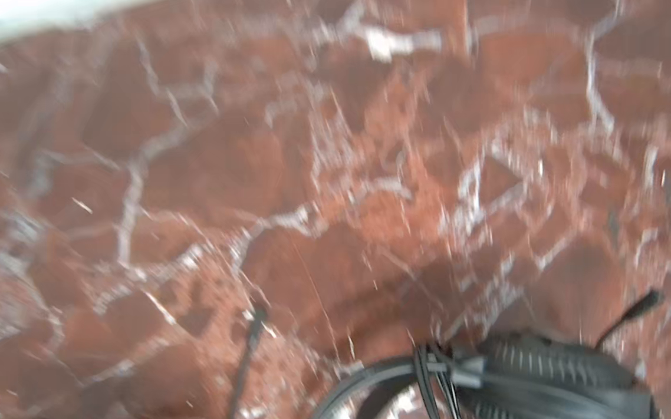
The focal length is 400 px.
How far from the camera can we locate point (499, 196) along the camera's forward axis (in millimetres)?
344

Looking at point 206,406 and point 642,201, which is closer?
point 206,406

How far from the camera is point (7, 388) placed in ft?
0.873

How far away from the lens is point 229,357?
289 mm

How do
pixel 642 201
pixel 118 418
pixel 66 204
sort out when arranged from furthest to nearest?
pixel 642 201 > pixel 66 204 > pixel 118 418

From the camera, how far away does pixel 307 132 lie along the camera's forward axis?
1.120 ft

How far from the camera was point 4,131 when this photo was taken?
0.315 meters

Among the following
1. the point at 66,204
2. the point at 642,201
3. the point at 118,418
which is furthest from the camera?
the point at 642,201

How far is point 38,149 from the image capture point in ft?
1.031

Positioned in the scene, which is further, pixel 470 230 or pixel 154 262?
pixel 470 230

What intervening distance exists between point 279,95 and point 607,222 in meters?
0.287

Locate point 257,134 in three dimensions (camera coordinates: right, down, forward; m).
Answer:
(-0.068, -0.057, 0.337)

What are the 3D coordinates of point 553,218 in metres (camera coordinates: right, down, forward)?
(0.175, 0.010, 0.344)

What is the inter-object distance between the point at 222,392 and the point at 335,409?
0.086 meters

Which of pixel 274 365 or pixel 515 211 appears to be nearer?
pixel 274 365

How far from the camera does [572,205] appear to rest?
34.9cm

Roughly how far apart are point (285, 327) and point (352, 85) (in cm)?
19.9

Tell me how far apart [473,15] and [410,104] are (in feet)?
0.326

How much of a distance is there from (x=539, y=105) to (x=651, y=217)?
0.124 meters

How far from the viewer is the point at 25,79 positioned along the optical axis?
328 millimetres

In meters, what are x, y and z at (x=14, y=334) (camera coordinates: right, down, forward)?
(-0.249, 0.090, 0.276)

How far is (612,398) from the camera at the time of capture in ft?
0.729

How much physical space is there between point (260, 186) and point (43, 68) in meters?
0.212
